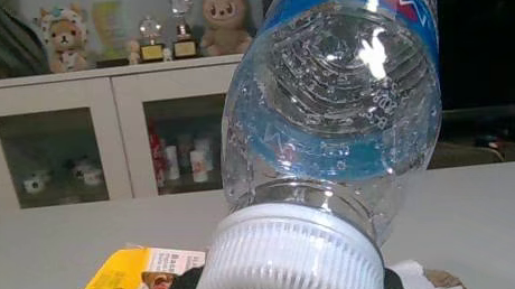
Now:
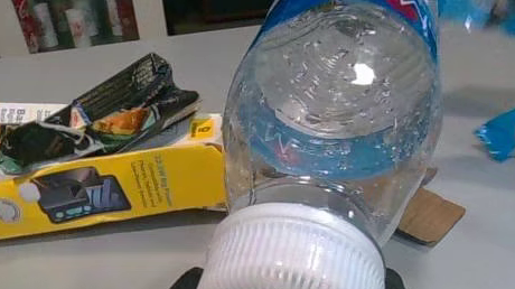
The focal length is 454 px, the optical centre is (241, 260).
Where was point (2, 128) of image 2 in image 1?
[174, 278]
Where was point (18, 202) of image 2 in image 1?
out of view
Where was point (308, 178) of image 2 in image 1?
moved
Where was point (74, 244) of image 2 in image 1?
out of view
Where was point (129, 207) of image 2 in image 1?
out of view
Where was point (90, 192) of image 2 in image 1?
out of view
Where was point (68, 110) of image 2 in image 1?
hidden
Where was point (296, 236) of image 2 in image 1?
moved
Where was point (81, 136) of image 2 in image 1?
hidden
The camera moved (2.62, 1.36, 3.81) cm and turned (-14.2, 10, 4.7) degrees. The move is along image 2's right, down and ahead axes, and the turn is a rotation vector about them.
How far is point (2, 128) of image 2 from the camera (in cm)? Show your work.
In image 1: (174, 278)
Lens distortion: small
Corrected for the turn = (174, 278) rotated by (14.2, -10, -4.7) degrees = (84, 172)
Disparity in x = 84 − 2 = 82 px
Pixels from centre = 84 − 241 = -157 px
Depth = (focal length × move right − pixels from centre × move ahead) ÷ disparity = (454 × 2.62 − (-157) × 3.81) ÷ 82 = (1189.48 − (-598.17)) ÷ 82 = 1787.65 ÷ 82 = 21.8 cm
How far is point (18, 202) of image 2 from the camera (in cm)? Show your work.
In image 1: out of view, so can't triangulate
Depth by eye ≈ 22.0 cm
